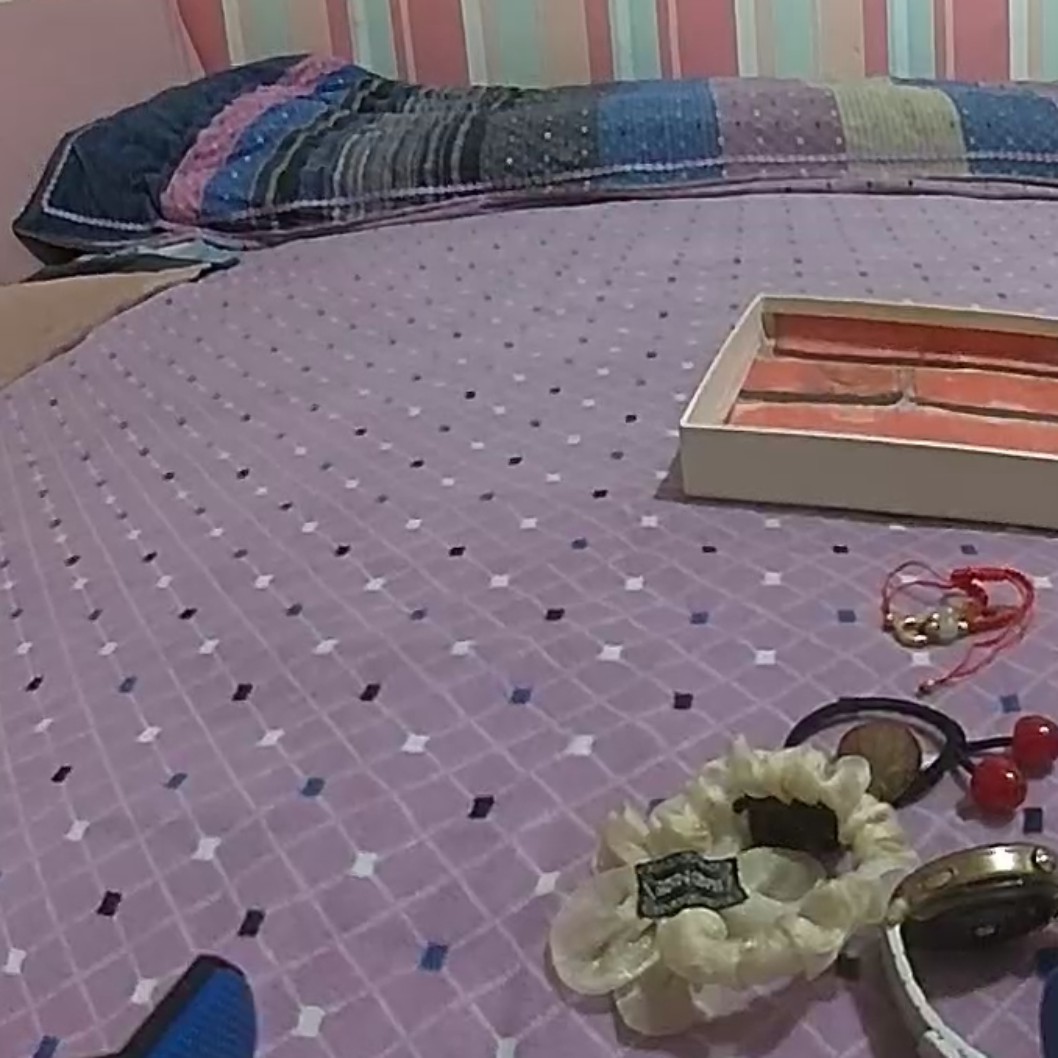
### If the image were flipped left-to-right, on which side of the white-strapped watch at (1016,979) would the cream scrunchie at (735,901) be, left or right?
right

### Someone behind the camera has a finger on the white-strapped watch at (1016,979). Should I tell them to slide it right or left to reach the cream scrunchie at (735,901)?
left

